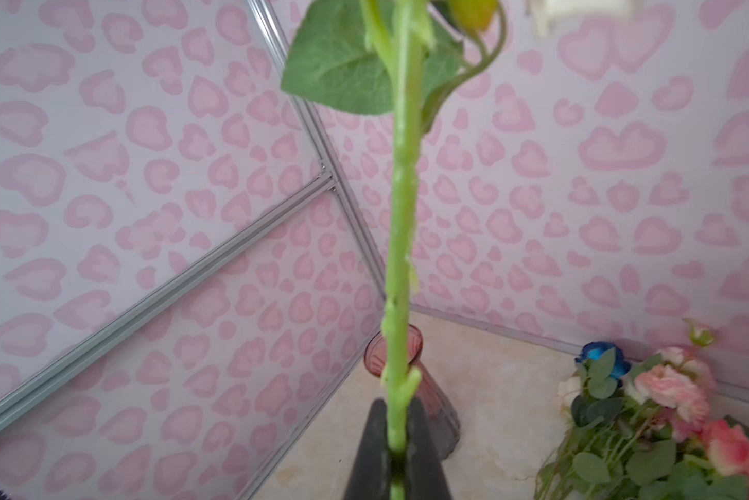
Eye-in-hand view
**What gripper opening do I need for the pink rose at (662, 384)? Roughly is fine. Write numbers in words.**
Five centimetres

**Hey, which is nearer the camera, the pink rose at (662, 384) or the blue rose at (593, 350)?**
The pink rose

